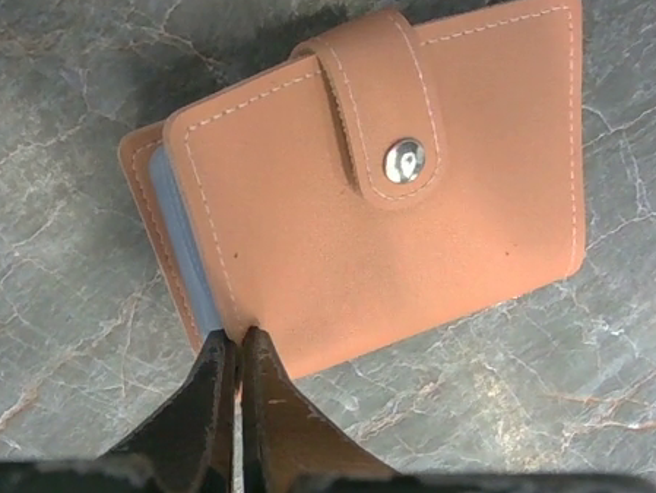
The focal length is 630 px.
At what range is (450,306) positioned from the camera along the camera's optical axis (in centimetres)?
16.1

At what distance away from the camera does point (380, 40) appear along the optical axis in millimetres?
130

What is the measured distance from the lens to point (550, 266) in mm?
170

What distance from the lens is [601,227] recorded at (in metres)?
0.194

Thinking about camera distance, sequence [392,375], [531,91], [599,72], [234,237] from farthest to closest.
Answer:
1. [392,375]
2. [599,72]
3. [531,91]
4. [234,237]

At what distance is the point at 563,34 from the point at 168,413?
0.392 feet

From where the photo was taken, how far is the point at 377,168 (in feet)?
0.444

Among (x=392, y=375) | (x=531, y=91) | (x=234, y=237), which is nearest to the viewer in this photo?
(x=234, y=237)

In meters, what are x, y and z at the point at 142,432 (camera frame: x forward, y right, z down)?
(0.085, -0.026, 0.026)

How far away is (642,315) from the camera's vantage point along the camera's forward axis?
210 millimetres

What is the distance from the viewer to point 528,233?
0.163m

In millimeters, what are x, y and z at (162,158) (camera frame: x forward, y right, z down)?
(127, -34, -18)

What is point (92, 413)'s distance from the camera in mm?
178

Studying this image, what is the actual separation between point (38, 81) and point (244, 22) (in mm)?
50

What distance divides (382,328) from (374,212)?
0.098 feet

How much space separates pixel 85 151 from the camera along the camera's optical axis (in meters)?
0.150

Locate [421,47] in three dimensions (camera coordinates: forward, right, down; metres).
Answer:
(0.134, 0.019, -0.041)

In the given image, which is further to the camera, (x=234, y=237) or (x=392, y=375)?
(x=392, y=375)

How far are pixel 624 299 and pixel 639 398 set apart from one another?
0.041 meters

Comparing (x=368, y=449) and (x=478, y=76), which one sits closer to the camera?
(x=478, y=76)

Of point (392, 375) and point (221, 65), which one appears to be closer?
point (221, 65)

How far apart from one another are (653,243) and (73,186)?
0.549 ft
